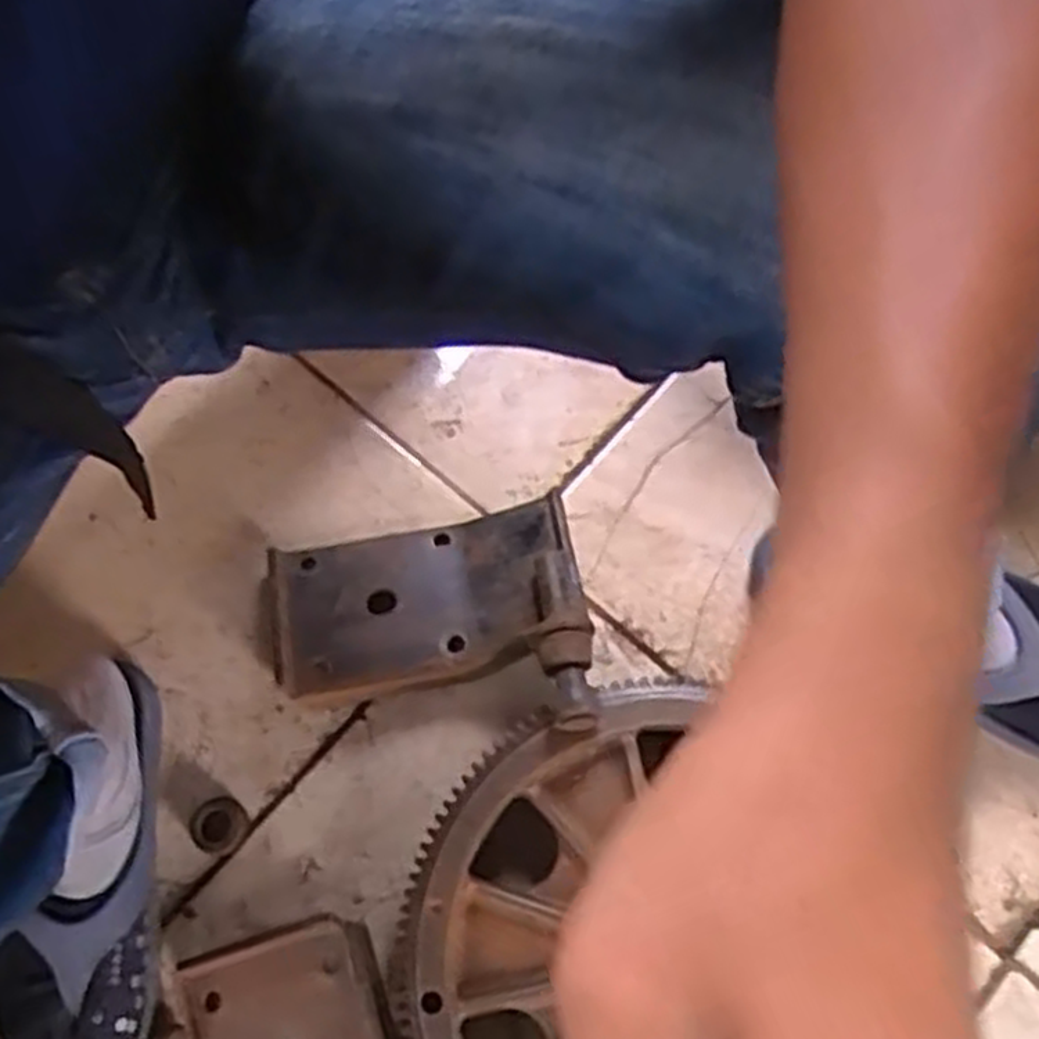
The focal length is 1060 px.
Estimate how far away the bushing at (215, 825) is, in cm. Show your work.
Edges: (239, 803), (196, 846)
Real span ≈ 3.9 cm
Apparent span = √((239 - 196)² + (846 - 803)²) = 61 px
Depth = focal length × real span / apparent span = 1060 × 3.9 / 61 = 67.8 cm
